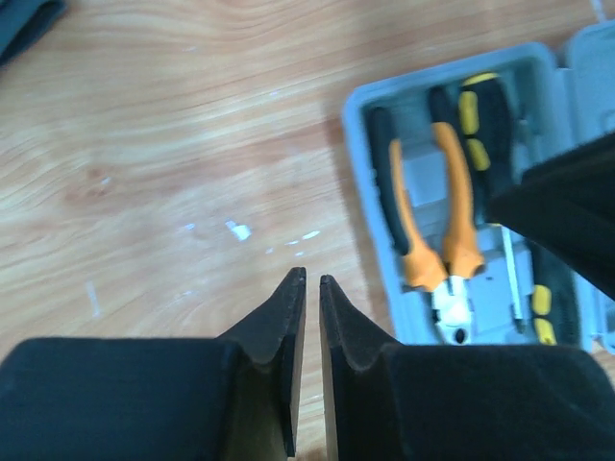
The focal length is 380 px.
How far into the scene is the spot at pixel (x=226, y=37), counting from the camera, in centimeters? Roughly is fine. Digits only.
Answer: 20
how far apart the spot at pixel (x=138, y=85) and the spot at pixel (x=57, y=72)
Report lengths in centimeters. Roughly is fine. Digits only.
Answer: 4
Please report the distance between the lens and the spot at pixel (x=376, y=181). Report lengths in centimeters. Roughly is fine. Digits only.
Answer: 20
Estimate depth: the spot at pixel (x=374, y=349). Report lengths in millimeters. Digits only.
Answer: 75
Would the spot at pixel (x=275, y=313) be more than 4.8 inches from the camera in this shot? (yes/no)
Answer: no
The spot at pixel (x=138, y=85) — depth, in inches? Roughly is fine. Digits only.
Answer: 8
